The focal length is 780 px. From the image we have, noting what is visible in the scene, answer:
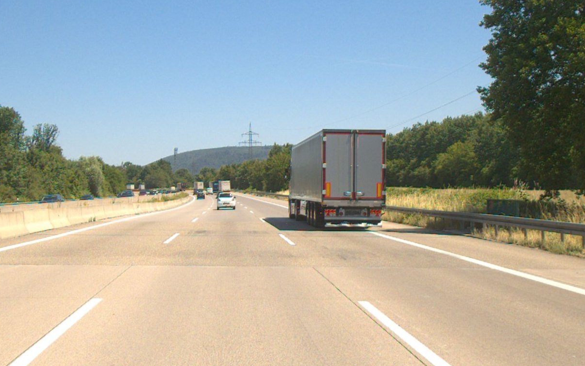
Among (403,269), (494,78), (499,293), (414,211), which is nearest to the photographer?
(499,293)

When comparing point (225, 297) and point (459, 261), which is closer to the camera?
point (225, 297)

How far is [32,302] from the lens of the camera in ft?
34.1

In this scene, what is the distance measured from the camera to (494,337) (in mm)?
8393

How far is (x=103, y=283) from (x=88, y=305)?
2554mm

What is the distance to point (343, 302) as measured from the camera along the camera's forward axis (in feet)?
36.1

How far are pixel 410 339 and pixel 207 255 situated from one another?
1092 centimetres

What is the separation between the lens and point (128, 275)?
1411 cm

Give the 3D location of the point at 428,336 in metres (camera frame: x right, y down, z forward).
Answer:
(1.46, 1.57, 8.44)

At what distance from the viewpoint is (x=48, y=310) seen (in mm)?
9892

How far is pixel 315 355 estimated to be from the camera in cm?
742

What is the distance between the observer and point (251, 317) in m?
9.52

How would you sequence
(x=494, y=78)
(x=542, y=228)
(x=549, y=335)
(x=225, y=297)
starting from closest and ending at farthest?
(x=549, y=335) → (x=225, y=297) → (x=542, y=228) → (x=494, y=78)

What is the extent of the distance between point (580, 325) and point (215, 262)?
9.01m

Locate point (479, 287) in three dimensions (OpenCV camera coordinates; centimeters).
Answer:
(307, 163, 1301)

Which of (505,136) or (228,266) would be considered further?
(505,136)

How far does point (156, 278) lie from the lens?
1358 cm

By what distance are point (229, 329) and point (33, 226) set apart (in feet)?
69.5

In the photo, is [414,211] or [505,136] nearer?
[505,136]

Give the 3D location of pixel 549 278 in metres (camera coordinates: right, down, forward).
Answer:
(4.69, 1.66, 14.55)

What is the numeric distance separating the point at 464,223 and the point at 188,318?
25.0 meters

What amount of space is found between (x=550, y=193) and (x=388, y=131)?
27.5 feet

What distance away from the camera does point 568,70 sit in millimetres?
29180
